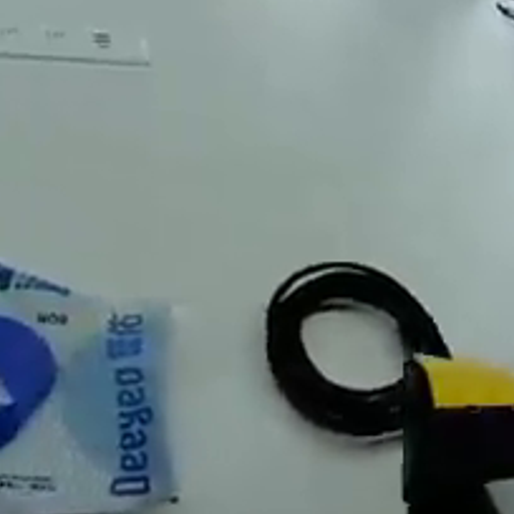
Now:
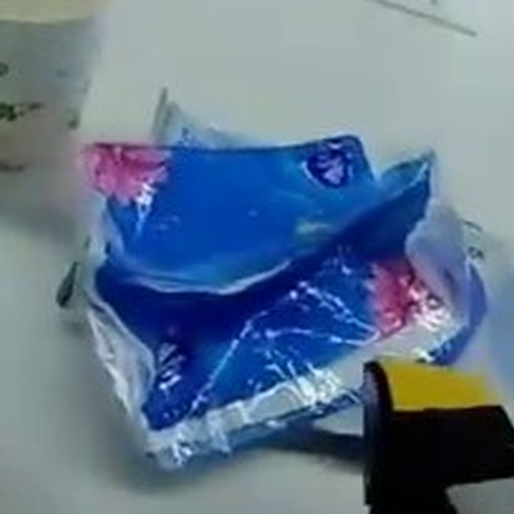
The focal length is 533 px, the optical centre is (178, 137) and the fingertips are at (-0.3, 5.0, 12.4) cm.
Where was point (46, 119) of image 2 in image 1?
out of view
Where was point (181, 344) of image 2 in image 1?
out of view
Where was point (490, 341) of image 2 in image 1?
[61, 409]
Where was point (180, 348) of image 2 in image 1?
out of view
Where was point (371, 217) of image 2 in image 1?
out of view
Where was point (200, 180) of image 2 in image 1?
out of view
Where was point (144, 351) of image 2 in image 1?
out of view
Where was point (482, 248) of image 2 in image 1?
[65, 312]
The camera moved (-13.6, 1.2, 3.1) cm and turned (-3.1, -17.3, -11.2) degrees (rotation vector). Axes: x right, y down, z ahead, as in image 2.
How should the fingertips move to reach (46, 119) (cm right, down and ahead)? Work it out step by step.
In image 1: out of view, so can't triangulate
Estimated depth ~ 19.9 cm
Right of the camera = (x - centre x) * depth / focal length = (46 - 178) * 19.9 / 533 = -4.9 cm
Down from the camera = (y - centre y) * depth / focal length = (119 - 137) * 19.9 / 533 = -0.7 cm
Offset = (right, down, depth) - fingertips = (-4.9, -0.7, 19.9) - (-0.3, 5.0, 12.4) = (-4.6, -5.7, 7.5) cm
If I closed now, would that point be between the fingertips? no
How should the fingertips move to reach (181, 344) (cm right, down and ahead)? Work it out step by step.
In image 1: out of view, so can't triangulate
Estimated depth ~ 15.0 cm
Right of the camera ~ 0.1 cm
Down from the camera ~ 6.2 cm
Offset = (right, down, depth) - fingertips = (0.1, 6.2, 15.0) - (-0.3, 5.0, 12.4) = (0.4, 1.2, 2.6) cm
If I closed now, would that point be between the fingertips? no
